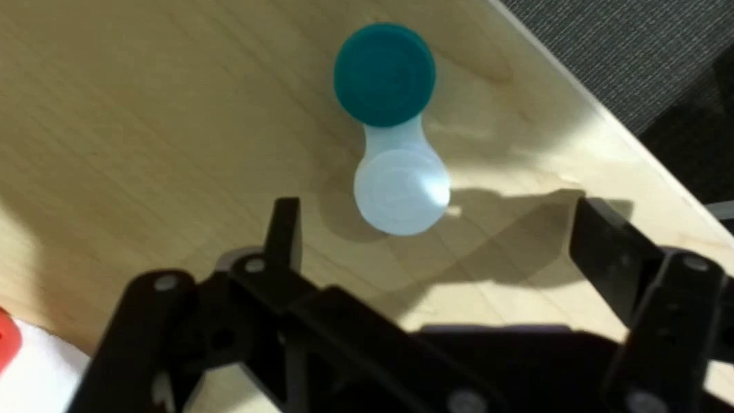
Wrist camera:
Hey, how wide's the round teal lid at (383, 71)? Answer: 2.9 centimeters
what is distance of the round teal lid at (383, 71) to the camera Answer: 14.3 centimeters
